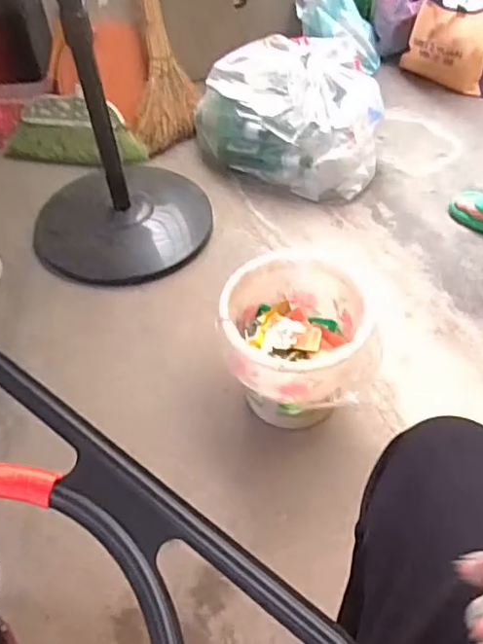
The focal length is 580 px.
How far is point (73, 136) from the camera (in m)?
1.450
